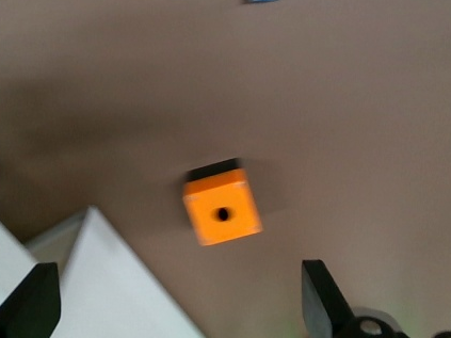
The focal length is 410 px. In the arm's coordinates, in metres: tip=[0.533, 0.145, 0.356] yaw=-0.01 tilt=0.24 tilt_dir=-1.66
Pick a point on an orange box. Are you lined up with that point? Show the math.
Orange box: at (219, 198)
Where the gripper would land: (201, 64)
Gap right in the picture ≈ 0.021 m
Gap up in the picture ≈ -0.151 m
Picture right, in the arm's axes = (cos(yaw), sin(yaw)) = (cos(-0.01), sin(-0.01)) = (1.000, -0.010)
Picture up, in the arm's axes = (-sin(yaw), cos(yaw)) = (0.010, 1.000)
Move = gap right * picture right + gap up * picture up = 0.021 * (1.000, -0.010) + (-0.151) * (0.010, 1.000) = (0.019, -0.151) m
Target = tip + move = (0.533, 0.145) + (0.019, -0.151) = (0.552, -0.006) m
Distance to move = sqrt(0.019^2 + (-0.151)^2) = 0.152 m
Lined up (within 0.02 m)? 0.152 >= 0.02, so no
